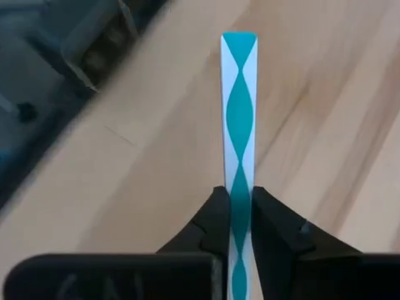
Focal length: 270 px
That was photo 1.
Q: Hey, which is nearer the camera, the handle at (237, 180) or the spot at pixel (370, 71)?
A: The handle at (237, 180).
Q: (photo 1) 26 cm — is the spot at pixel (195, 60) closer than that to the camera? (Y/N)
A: Y.
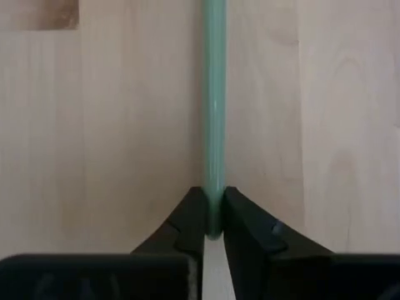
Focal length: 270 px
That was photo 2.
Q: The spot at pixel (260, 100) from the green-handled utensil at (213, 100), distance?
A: 2.2 cm.
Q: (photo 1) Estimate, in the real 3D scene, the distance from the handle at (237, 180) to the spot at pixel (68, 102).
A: 12.2 cm.
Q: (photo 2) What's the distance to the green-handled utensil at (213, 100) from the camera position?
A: 11.2 cm.
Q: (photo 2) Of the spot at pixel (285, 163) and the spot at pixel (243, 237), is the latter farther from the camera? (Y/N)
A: N.
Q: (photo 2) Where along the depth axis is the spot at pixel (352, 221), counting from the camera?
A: 12.7 cm.
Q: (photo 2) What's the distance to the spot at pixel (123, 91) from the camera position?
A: 10.9 cm.
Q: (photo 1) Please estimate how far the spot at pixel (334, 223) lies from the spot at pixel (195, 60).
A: 14.3 cm.
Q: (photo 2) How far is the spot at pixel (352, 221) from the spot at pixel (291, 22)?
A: 9.4 cm.
